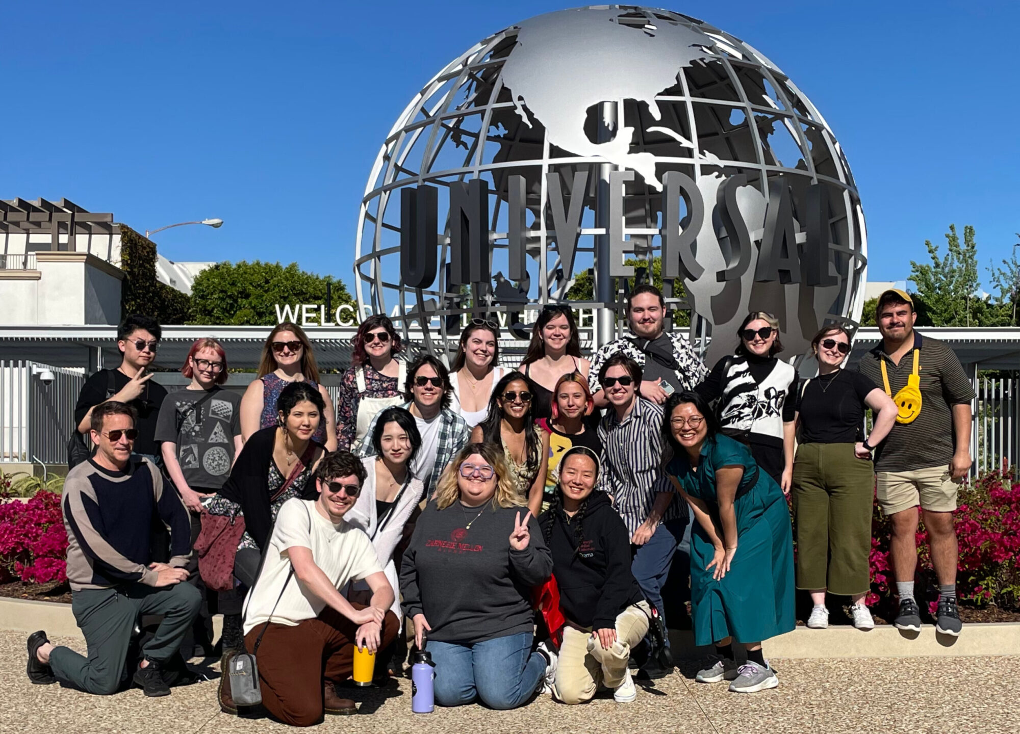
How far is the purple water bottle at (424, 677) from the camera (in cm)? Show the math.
Opposite edges: (423, 649), (422, 713)
True span ≈ 30.5 cm
Apparent span = √((423 - 422)² + (713 - 649)²) = 64 px
Focal length ≈ 970 px
Depth = focal length × true span / apparent span = 970 × 30.5 / 64 = 462.3 cm
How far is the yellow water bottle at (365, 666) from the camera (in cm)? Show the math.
Opposite edges: (364, 646), (362, 686)
True span ≈ 18.9 cm
Apparent span = √((364 - 362)² + (686 - 646)²) = 40 px
Depth = focal length × true span / apparent span = 970 × 18.9 / 40 = 458.3 cm
